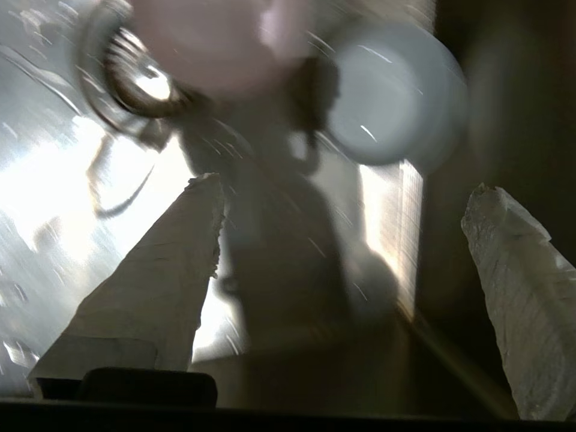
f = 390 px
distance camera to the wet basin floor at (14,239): 317 millimeters
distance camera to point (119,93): 316 millimeters
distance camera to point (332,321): 387 millimeters
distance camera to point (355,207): 371 millimeters
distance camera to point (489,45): 288 millimeters
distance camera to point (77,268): 331 millimeters
